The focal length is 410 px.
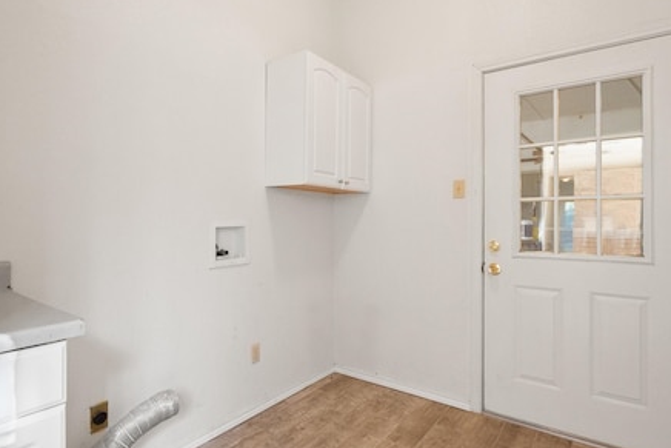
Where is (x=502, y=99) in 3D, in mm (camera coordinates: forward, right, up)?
(2486, 958, 726)

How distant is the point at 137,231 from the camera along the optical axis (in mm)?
1771

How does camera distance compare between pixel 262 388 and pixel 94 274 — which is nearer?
pixel 94 274

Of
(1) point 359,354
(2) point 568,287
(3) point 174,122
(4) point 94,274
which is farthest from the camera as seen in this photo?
(1) point 359,354

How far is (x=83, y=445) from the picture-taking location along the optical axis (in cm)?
158

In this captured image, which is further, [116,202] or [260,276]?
[260,276]

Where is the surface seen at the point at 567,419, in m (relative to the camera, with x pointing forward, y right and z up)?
(2.31, 1.22, -1.04)

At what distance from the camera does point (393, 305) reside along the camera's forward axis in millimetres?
2860

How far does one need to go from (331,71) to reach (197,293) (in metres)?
1.53

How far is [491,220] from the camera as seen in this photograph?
2.52m

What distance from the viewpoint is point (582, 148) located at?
229 centimetres

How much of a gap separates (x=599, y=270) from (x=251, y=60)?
219cm

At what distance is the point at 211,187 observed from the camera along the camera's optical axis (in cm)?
212

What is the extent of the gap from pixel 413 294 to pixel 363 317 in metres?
0.43

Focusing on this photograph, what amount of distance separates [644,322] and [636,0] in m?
1.56

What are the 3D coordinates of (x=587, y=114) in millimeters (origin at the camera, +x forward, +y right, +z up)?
(2275, 1303, 573)

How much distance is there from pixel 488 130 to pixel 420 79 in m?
0.57

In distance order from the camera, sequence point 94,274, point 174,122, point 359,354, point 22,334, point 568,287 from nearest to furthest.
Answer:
point 22,334 → point 94,274 → point 174,122 → point 568,287 → point 359,354

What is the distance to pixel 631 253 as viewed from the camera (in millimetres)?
2178

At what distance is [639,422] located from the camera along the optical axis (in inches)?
84.0

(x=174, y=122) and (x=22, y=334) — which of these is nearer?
(x=22, y=334)

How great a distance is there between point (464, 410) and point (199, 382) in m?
1.58

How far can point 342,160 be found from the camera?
2.61m
